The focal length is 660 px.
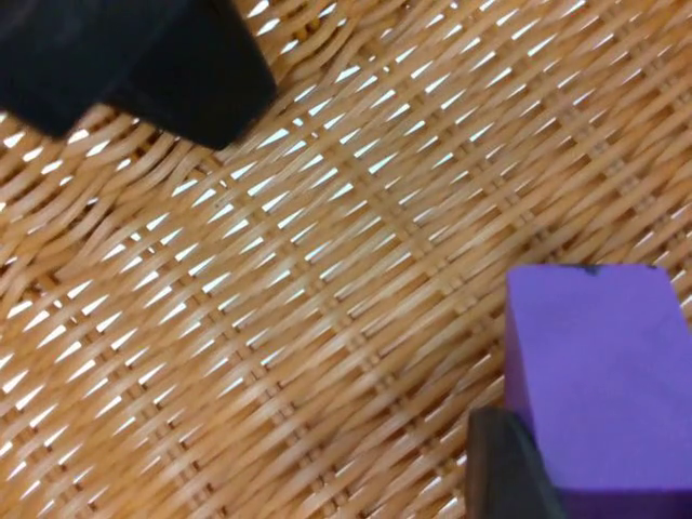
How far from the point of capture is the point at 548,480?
8.9 centimetres

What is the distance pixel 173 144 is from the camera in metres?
0.174

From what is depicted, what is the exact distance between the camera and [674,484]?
0.101 metres

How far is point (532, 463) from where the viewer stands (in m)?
0.093

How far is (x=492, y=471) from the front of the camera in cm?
9.0

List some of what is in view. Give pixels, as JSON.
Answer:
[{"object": "purple triangular block", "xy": [597, 378]}]

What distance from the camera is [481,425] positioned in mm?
108

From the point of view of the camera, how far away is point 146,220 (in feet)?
0.559
